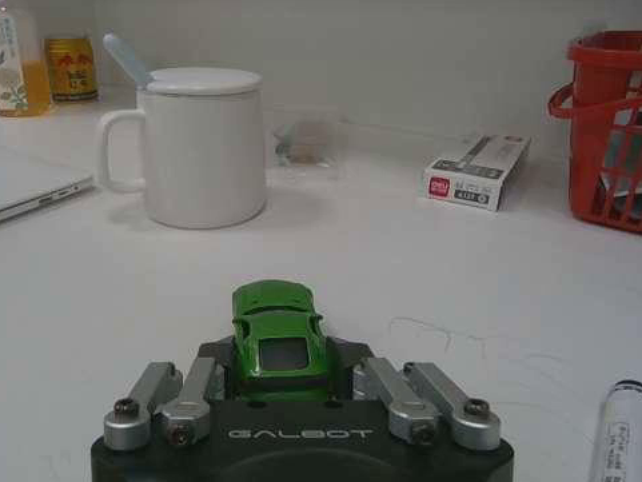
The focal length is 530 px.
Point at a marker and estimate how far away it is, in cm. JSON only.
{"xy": [617, 466], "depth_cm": 16.8}
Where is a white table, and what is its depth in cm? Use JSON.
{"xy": [24, 311], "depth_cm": 26.9}
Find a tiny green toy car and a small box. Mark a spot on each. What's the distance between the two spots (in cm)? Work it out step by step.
Tiny green toy car: pixel (275, 327), depth ≈ 20.3 cm
Small box: pixel (477, 171), depth ≈ 39.4 cm
Offset across the image ≈ 18.0 cm
Depth offset = 39.4 - 20.3 = 19.1 cm
Straight-line distance = √(offset across the image² + depth offset²) = √(18.0² + 19.1²) = 26.2 cm
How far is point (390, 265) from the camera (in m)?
0.31
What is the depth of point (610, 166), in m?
0.34
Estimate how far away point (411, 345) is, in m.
0.24
